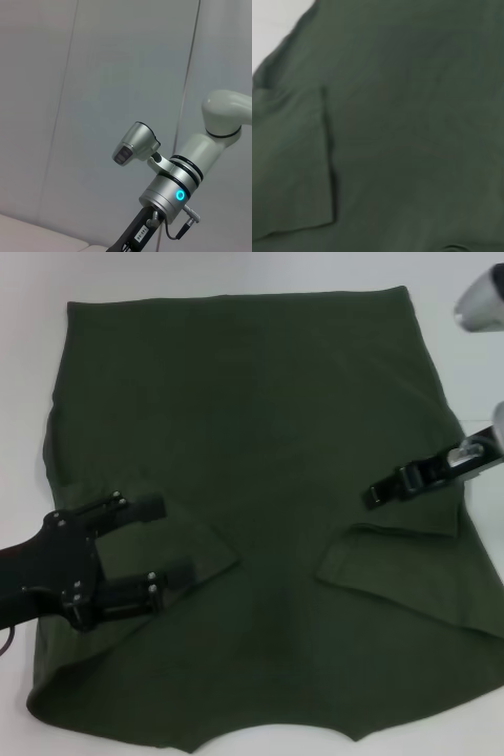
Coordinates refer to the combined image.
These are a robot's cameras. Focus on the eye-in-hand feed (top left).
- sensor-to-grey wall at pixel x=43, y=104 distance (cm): 94.4
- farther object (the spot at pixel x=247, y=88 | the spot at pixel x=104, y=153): spot at pixel x=104, y=153
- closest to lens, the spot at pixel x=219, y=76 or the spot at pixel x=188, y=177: spot at pixel x=188, y=177
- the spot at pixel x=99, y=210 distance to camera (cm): 85.6
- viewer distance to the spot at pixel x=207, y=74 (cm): 78.6
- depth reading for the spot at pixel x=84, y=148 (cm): 88.8
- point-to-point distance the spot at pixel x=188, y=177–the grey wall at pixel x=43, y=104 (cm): 57.7
